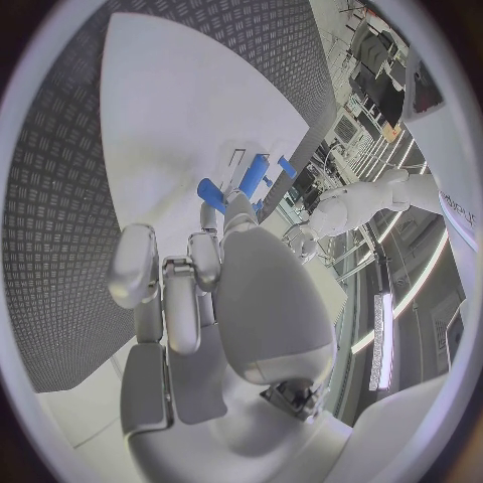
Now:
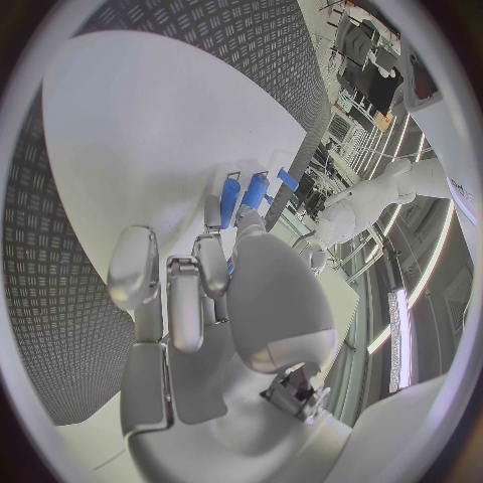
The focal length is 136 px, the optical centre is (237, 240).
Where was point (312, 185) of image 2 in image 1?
[312, 181]
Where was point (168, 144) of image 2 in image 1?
[190, 116]
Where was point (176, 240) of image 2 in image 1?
[183, 202]
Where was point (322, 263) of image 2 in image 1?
[312, 250]
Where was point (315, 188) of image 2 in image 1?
[315, 185]
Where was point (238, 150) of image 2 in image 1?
[244, 132]
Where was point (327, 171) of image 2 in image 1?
[327, 169]
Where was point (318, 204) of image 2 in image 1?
[316, 201]
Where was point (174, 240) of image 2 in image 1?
[181, 201]
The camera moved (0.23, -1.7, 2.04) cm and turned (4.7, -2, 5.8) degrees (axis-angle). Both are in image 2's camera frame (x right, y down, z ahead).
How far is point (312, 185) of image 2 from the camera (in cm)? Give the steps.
Same point in image 1: (312, 181)
Lens distortion: too large to triangulate
Estimated depth ≈ 164.8 cm
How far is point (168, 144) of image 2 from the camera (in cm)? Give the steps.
Same point in image 1: (190, 116)
Lens distortion: too large to triangulate
Estimated depth ≈ 6.8 cm
